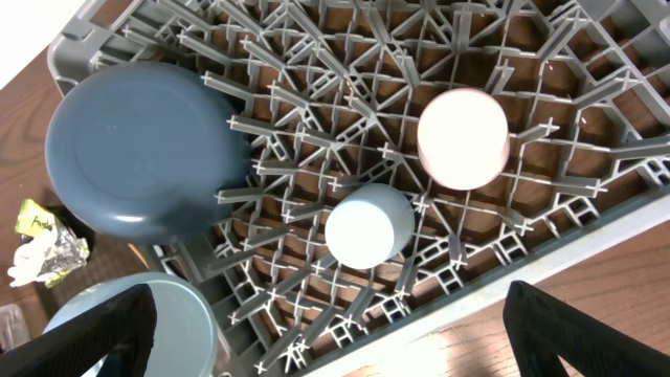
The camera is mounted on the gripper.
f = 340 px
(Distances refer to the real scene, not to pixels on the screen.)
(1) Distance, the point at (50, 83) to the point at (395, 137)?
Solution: 555 mm.
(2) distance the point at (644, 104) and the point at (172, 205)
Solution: 433 mm.
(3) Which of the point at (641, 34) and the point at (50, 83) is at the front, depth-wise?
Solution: The point at (641, 34).
